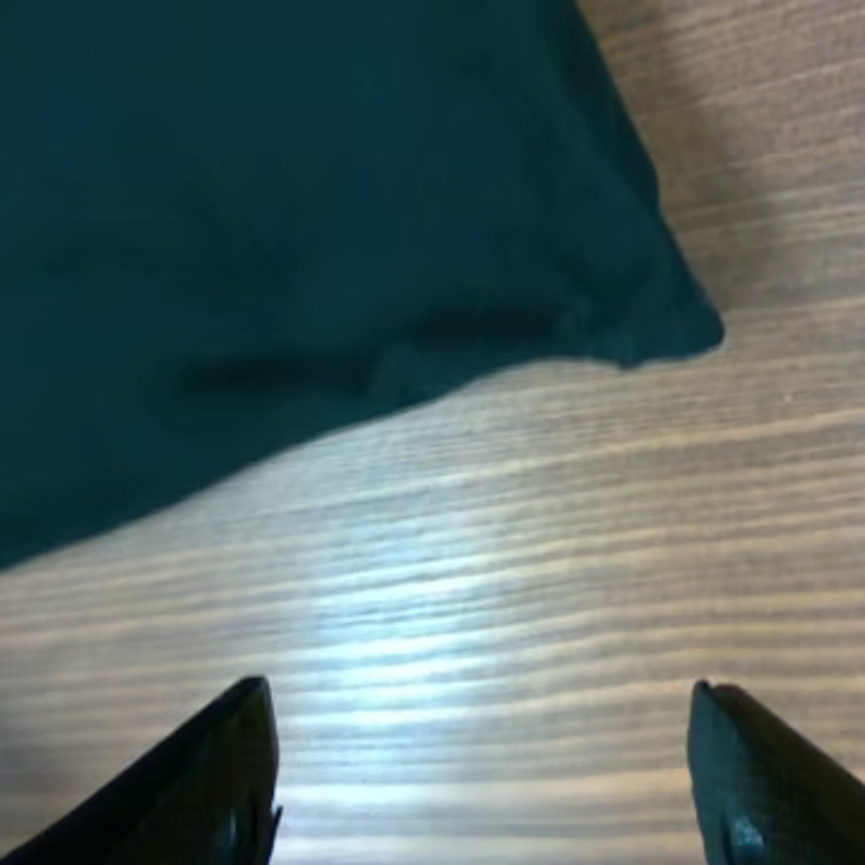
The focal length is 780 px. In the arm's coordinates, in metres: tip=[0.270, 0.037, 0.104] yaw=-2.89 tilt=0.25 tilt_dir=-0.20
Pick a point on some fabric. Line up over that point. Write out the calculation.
Fabric: at (152, 231)
Going straight down, the gripper lands at: (603, 427)
Error right in the image ≈ -0.128 m
Error up in the image ≈ 0.046 m
Image right, in the arm's axes = (cos(yaw), sin(yaw)) = (cos(-2.89), sin(-2.89)) = (-0.969, -0.249)
Image up, in the arm's axes = (-sin(yaw), cos(yaw)) = (0.249, -0.969)
Move = error right × image right + error up × image up = -0.128 × (-0.969, -0.249) + 0.046 × (0.249, -0.969) = (0.135, -0.013) m
Target = tip + move = (0.270, 0.037) + (0.135, -0.013) = (0.405, 0.024) m
Distance to move = √(0.135² + (-0.013)²) = 0.136 m
Lined up to begin with (within 0.02 m)? 0.136 ≥ 0.02, so no
